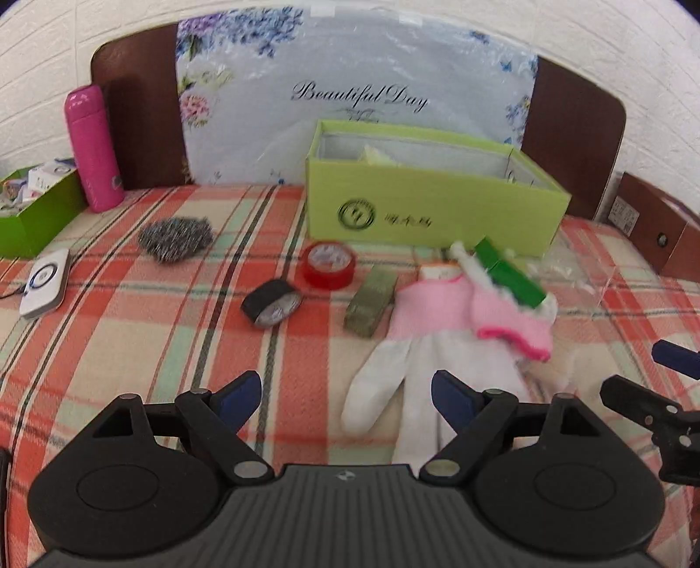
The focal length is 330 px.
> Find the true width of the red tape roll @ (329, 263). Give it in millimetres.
46
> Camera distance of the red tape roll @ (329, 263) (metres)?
0.276
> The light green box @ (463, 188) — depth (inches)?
11.0
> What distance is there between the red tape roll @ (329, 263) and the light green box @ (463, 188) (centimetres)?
14.4
